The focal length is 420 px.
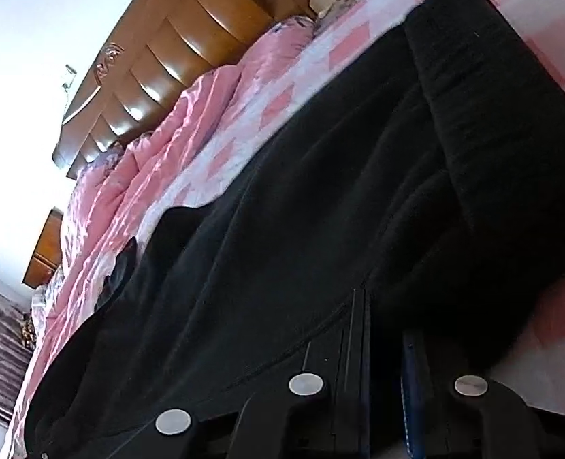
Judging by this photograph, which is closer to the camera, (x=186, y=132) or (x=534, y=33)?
(x=534, y=33)

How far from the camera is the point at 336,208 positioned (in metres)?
0.222

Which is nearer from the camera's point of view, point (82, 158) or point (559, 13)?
point (559, 13)

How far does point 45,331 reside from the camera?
55.56 inches

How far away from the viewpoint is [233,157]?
48.4 centimetres

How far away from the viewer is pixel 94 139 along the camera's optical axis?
2.141 metres

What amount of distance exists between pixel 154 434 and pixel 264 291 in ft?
0.529

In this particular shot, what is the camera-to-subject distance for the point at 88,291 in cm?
95.3

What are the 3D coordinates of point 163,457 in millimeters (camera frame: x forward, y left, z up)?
(65, 23, -40)

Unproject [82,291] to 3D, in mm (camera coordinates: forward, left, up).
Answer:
(1202, 634, -197)

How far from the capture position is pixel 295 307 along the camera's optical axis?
20.2cm

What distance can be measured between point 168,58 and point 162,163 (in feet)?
2.344

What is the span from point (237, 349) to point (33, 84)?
2.514 metres

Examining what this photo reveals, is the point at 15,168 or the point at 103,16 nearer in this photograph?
the point at 103,16

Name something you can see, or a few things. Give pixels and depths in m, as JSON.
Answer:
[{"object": "pants", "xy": [384, 184], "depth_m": 0.200}]

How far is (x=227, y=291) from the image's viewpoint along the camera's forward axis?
260 mm

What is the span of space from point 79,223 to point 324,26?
4.374 ft

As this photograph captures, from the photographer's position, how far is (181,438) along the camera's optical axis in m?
0.069
